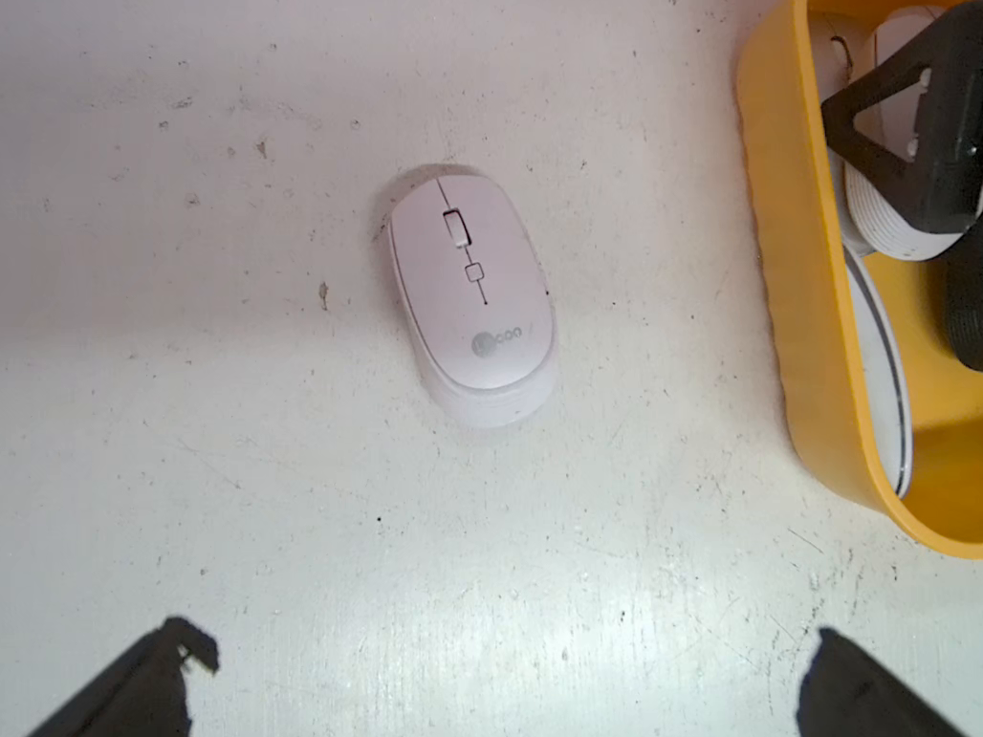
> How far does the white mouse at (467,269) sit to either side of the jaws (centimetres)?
Left 0.9 cm
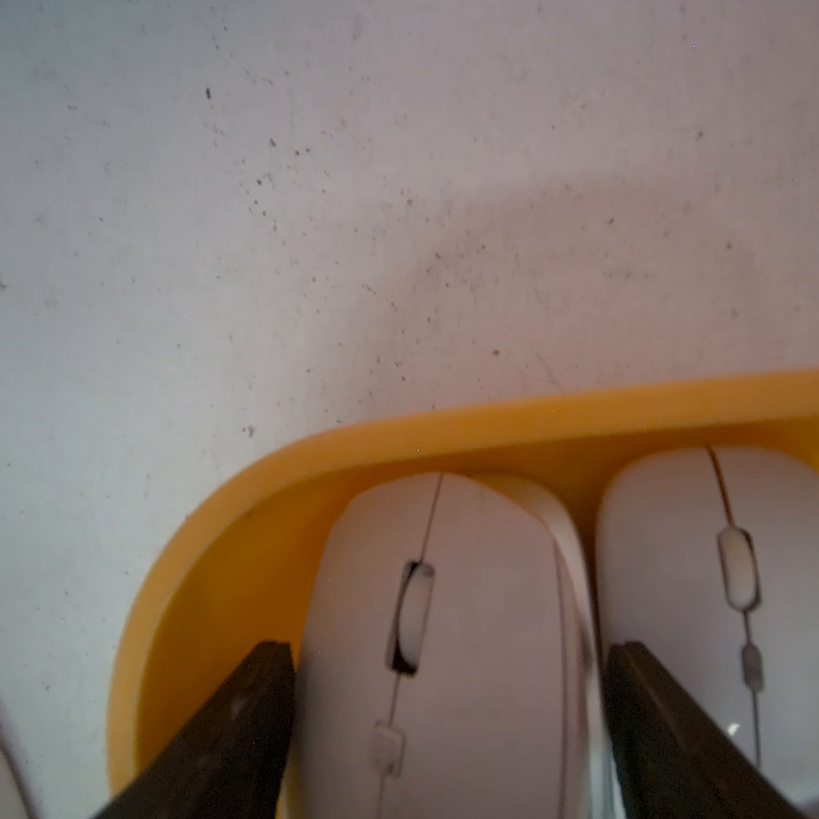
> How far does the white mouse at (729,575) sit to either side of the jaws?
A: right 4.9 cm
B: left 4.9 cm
A
